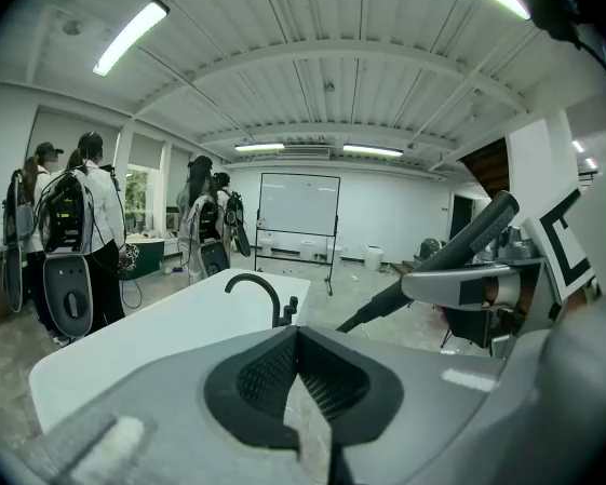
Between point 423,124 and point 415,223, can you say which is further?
point 415,223

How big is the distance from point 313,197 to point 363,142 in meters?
2.07

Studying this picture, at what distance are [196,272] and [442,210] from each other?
541.0 cm

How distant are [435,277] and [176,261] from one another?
12.018 ft

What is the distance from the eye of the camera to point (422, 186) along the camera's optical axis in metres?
3.71

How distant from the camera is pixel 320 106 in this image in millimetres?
2154

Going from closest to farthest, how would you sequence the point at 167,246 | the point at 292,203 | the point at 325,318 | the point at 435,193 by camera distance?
the point at 325,318 < the point at 292,203 < the point at 167,246 < the point at 435,193

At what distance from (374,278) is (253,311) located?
2646 millimetres

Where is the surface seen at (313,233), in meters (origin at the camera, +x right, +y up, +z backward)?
(0.159, 0.128, -2.391)

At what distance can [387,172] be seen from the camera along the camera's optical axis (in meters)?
3.77

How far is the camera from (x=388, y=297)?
16.4 cm

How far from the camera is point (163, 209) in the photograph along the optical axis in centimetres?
265.6

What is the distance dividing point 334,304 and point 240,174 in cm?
409.9

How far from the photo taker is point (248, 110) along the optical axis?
7.498 feet

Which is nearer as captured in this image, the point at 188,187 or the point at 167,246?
the point at 188,187

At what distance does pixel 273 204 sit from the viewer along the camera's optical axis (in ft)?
7.80

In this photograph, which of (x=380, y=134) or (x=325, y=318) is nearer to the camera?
(x=325, y=318)

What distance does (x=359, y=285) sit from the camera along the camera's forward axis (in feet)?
8.76

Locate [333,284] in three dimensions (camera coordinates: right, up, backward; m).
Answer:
(0.500, -0.690, -2.613)

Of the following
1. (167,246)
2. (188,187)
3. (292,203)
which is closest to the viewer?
(188,187)

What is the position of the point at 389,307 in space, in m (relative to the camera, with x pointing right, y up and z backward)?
(0.096, -0.071, -0.162)

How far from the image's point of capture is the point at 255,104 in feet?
6.96

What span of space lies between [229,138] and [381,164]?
140.82 inches
